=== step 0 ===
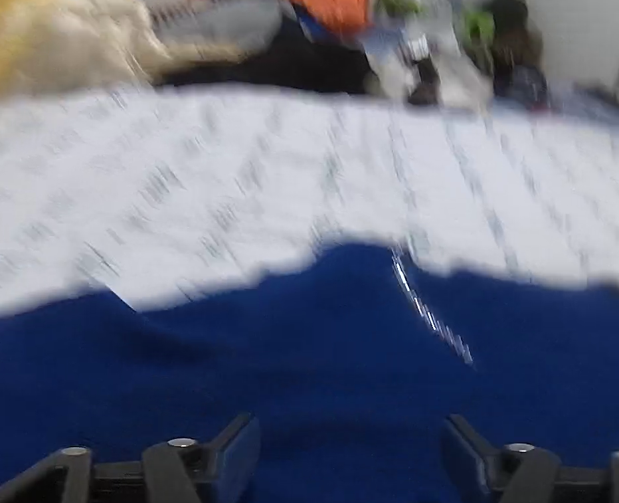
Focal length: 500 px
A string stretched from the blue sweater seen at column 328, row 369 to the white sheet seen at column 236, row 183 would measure 20.1 cm.
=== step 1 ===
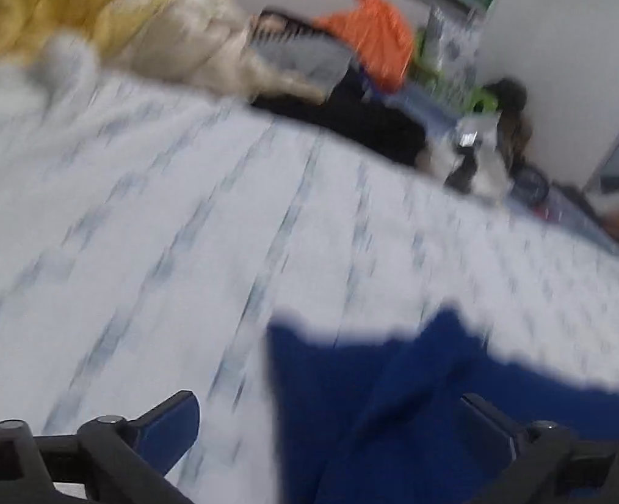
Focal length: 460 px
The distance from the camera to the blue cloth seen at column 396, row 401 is 24.3 cm.
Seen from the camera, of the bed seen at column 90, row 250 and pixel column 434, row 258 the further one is pixel column 434, row 258.
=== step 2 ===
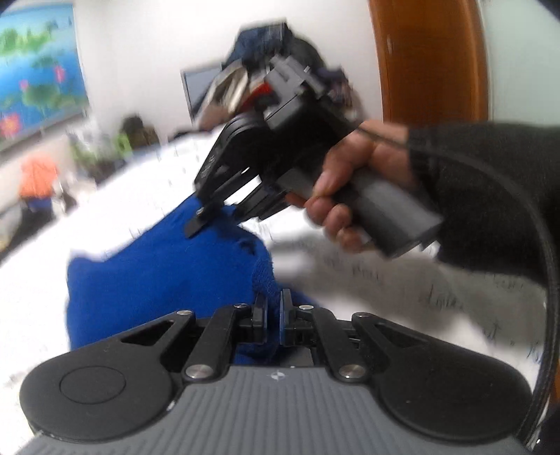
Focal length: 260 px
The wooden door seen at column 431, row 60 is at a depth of 138.0 cm.
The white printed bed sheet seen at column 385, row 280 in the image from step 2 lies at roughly 20.6 cm from the camera.
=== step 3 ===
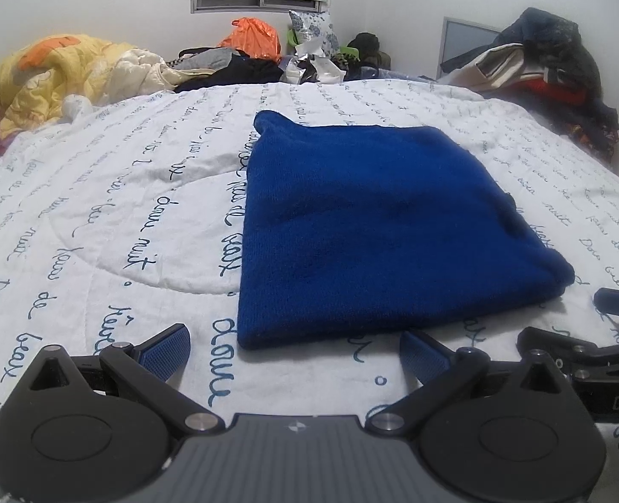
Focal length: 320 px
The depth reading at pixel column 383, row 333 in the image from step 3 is 15.0 cm.
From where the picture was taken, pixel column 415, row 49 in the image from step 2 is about 138.9 cm away.
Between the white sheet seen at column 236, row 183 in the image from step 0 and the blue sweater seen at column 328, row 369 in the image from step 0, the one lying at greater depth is the white sheet.
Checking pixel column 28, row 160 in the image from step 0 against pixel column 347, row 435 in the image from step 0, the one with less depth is pixel column 347, row 435 in the image from step 0.
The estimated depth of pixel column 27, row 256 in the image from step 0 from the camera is 27.8 cm.
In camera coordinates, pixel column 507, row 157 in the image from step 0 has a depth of 50.0 cm.
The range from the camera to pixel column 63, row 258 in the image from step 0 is 28.0 cm.
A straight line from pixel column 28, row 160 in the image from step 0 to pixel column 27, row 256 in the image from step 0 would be 15.7 cm long.
